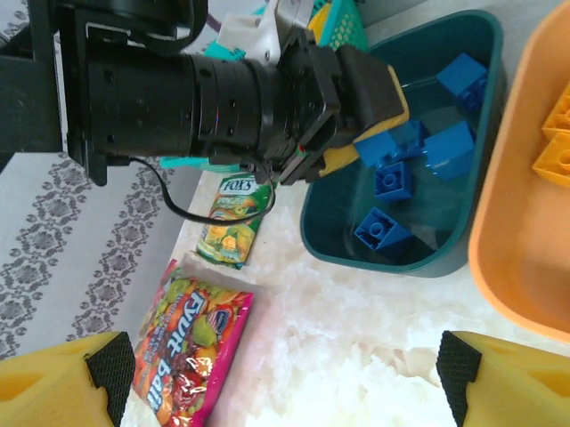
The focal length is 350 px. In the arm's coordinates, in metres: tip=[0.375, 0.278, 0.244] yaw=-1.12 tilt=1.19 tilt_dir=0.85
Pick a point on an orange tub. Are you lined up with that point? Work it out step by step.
Orange tub: pixel (519, 245)
Going straight down, the gripper lands at: (526, 403)
Gap right in the picture: about 0.034 m
Gap up in the picture: about 0.102 m
Picture right, in the arm's axes = (cos(yaw), sin(yaw)) = (cos(-1.12), sin(-1.12)) = (0.436, -0.900)
Picture up, in the arm's axes = (-sin(yaw), cos(yaw)) = (0.900, 0.436)
Move = gap right * picture right + gap up * picture up = 0.034 * (0.436, -0.900) + 0.102 * (0.900, 0.436) = (0.107, 0.014) m
Goal = tip + move = (0.375, 0.278) + (0.107, 0.014) = (0.482, 0.292) m
Length of the move = sqrt(0.107^2 + 0.014^2) = 0.108 m
Lined up (within 0.02 m)? 0.108 >= 0.02, so no
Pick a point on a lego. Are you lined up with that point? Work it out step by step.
Lego: pixel (464, 77)
Going straight down, the gripper lands at: (526, 403)
Gap right in the picture: about 0.049 m, after correcting for the viewing angle (in raw pixels, the point is left of the landing spot)
Gap up in the picture: about 0.260 m
Picture right, in the arm's axes = (cos(yaw), sin(yaw)) = (cos(-1.12), sin(-1.12)) = (0.436, -0.900)
Picture up, in the arm's axes = (-sin(yaw), cos(yaw)) = (0.900, 0.436)
Move = gap right * picture right + gap up * picture up = 0.049 * (0.436, -0.900) + 0.260 * (0.900, 0.436) = (0.255, 0.069) m
Goal = tip + move = (0.375, 0.278) + (0.255, 0.069) = (0.630, 0.347) m
Length of the move = sqrt(0.255^2 + 0.069^2) = 0.264 m
Lined up (within 0.02 m)? 0.264 >= 0.02, so no
